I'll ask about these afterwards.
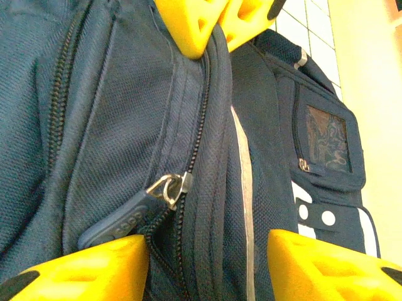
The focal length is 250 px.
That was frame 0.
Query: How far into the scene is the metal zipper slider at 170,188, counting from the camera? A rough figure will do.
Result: 9 cm
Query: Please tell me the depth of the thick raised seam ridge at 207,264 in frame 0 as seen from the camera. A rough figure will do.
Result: 9 cm
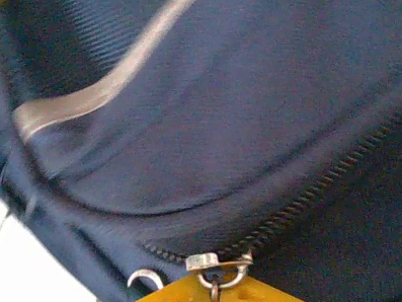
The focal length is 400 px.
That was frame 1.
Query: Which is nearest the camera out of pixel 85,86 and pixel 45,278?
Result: Pixel 85,86
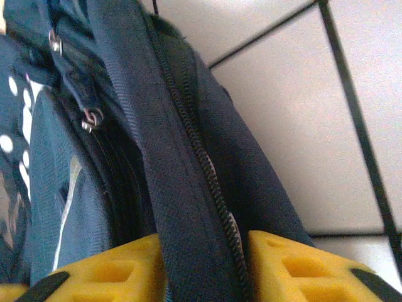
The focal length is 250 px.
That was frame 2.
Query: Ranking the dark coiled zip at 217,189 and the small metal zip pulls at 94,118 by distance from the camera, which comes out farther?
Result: The small metal zip pulls
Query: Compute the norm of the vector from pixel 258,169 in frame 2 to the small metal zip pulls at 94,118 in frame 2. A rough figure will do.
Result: 9 cm
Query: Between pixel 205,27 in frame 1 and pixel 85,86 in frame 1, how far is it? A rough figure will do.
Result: 5 cm
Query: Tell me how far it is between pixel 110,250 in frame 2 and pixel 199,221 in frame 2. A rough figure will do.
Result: 3 cm
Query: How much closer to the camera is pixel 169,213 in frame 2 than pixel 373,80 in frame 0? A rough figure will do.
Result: 42 cm
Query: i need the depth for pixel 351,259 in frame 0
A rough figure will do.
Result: 7 cm
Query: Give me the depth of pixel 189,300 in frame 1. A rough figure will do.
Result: 8 cm
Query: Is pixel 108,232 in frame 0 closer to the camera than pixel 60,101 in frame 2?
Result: Yes
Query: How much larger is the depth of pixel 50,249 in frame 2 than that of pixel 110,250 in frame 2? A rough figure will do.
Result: 10 cm
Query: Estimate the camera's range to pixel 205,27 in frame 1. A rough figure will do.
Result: 15 cm
